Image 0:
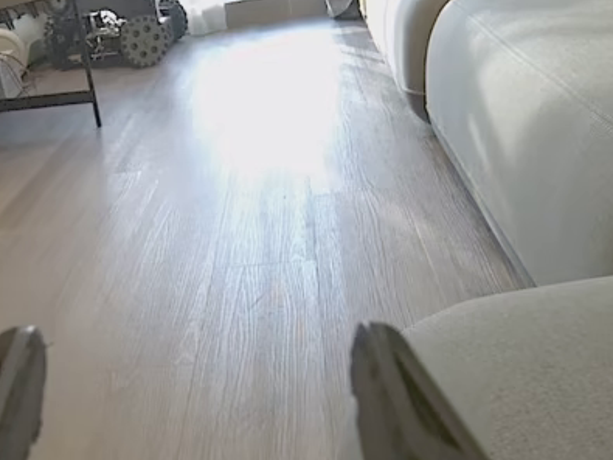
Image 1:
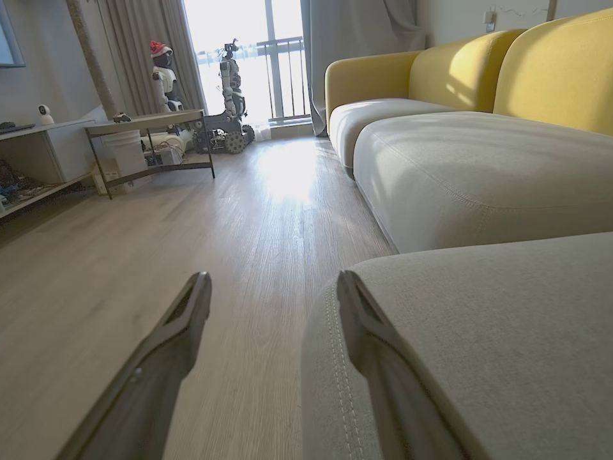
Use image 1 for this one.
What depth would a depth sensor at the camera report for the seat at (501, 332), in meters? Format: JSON {"answer_m": 0.25}
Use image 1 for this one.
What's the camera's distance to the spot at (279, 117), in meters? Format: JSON {"answer_m": 3.66}
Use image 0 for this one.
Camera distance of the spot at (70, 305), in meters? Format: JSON {"answer_m": 1.26}
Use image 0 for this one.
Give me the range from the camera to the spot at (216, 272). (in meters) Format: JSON {"answer_m": 1.31}
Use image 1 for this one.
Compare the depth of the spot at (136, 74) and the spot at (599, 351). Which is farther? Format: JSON {"answer": "spot at (136, 74)"}
